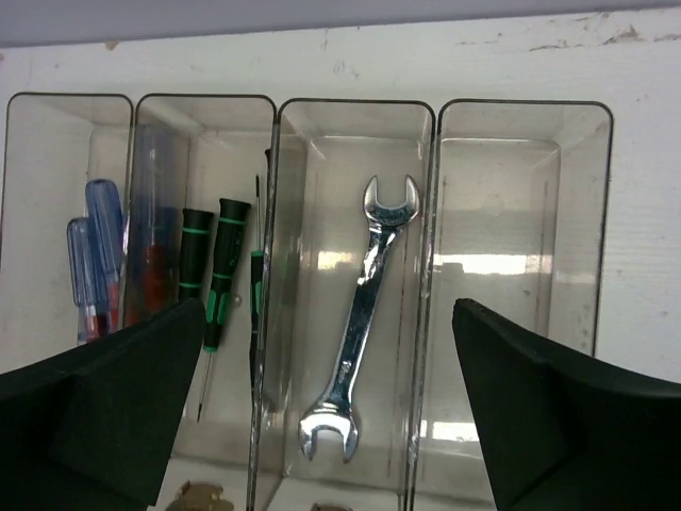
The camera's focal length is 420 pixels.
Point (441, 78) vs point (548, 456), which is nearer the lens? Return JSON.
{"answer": "point (548, 456)"}

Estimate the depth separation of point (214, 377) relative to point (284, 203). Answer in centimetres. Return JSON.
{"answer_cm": 3.5}

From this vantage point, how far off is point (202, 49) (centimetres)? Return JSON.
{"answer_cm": 26.9}

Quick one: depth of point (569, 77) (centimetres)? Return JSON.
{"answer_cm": 23.5}

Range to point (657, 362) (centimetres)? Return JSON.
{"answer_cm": 23.1}

